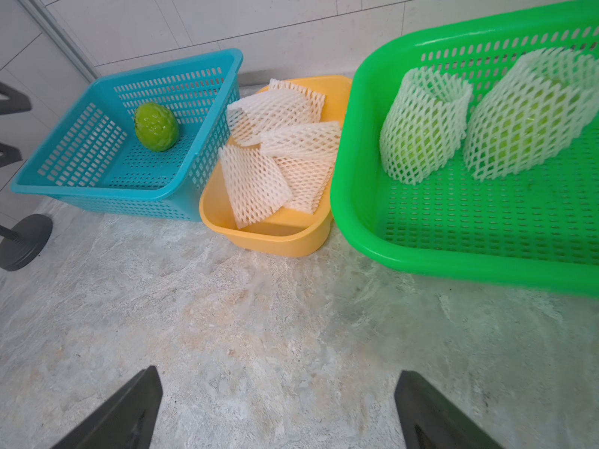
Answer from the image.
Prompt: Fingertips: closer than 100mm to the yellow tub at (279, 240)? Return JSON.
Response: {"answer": false}

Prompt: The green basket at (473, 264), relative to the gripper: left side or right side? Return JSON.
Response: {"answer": "right"}

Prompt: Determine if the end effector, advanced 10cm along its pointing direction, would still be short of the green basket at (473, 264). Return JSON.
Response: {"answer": false}

